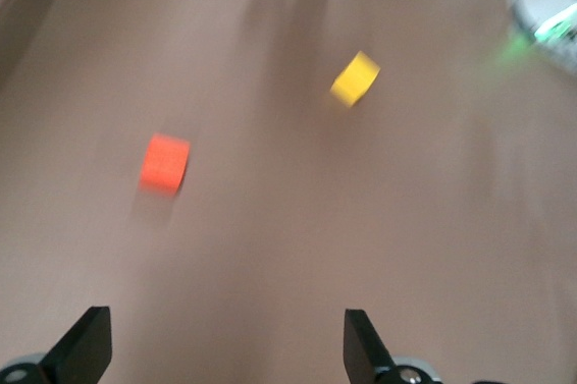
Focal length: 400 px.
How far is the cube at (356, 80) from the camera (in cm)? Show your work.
Actual size ≈ 5.0 cm
Edges: (344, 70), (367, 90)
Size in the image = √((367 − 344)² + (90 − 70)²) = 30 px
Distance = focal length × actual size / size in the image = 400 × 5.0 / 30 = 66.7 cm
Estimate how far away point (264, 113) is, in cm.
63.6
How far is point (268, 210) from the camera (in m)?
0.573
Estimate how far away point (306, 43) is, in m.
0.726
